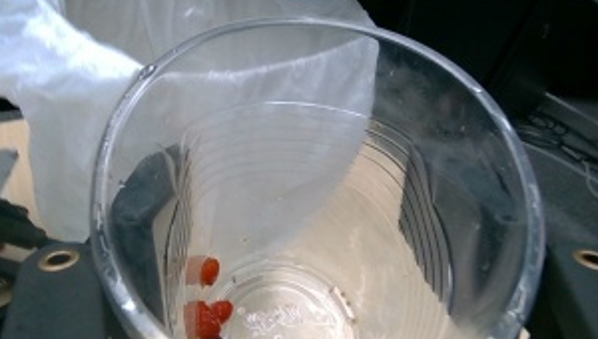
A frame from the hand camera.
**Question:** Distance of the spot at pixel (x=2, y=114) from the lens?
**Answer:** approximately 1.23 m

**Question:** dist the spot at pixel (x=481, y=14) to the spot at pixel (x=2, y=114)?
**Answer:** approximately 1.63 m

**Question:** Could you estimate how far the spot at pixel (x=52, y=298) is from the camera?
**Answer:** approximately 0.06 m

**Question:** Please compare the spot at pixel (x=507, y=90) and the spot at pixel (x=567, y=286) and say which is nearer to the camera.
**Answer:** the spot at pixel (x=567, y=286)

